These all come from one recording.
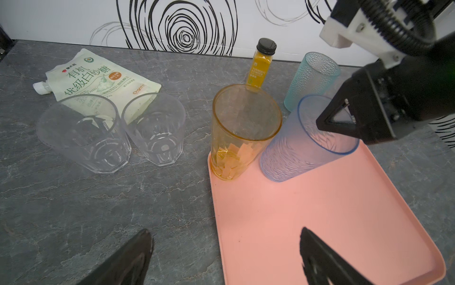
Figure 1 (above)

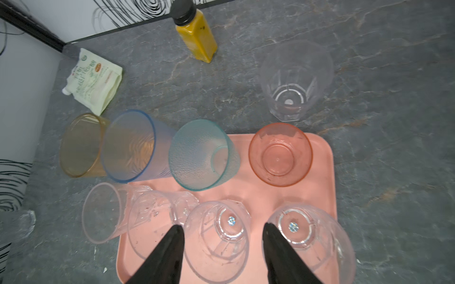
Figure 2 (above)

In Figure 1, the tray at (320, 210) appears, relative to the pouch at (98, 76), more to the right.
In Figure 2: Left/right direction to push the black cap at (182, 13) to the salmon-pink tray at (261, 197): right.
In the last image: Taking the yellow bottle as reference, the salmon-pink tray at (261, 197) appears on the right side in the photo.
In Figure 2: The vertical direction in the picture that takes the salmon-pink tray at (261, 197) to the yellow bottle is up.
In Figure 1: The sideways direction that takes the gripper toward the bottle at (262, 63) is right.
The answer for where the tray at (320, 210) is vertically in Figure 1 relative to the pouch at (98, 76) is down.
